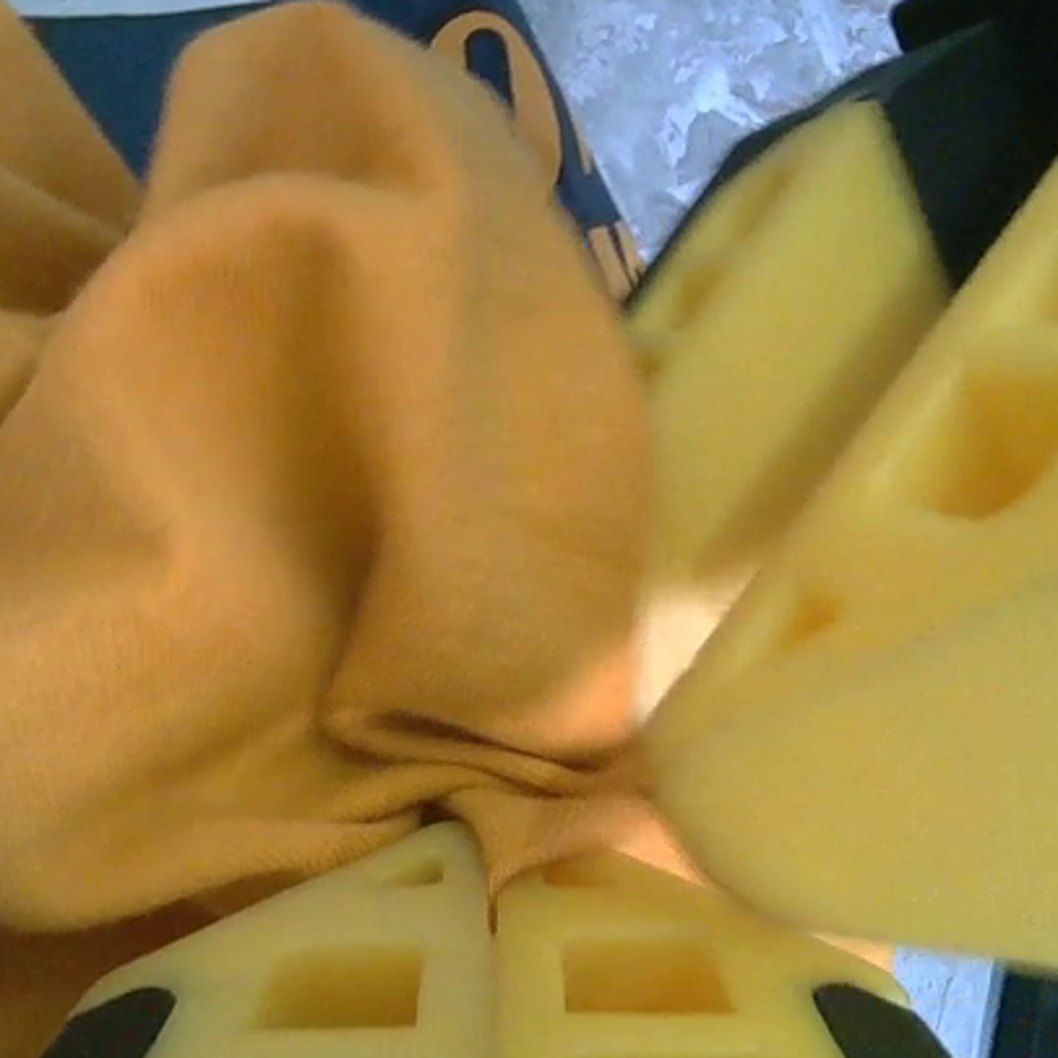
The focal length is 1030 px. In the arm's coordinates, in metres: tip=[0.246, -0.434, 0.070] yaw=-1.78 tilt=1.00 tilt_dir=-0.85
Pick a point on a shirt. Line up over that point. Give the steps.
Shirt: at (16, 603)
Spot straight below the gripper: (485, 884)
Error right in the picture ≈ -0.043 m
Error up in the picture ≈ 0.020 m
Picture right, in the arm's axes = (cos(yaw), sin(yaw)) = (cos(-1.78), sin(-1.78)) = (-0.208, -0.978)
Picture up, in the arm's axes = (-sin(yaw), cos(yaw)) = (0.978, -0.208)
Move = error right · picture right + error up · picture up = -0.043 · (-0.208, -0.978) + 0.020 · (0.978, -0.208) = (0.029, 0.038) m
New position = tip + move = (0.246, -0.434) + (0.029, 0.038) = (0.275, -0.396) m
Length of the move = √(0.029² + 0.038²) = 0.048 m
Lined up to begin with (within 0.02 m)? 0.048 ≥ 0.02, so no
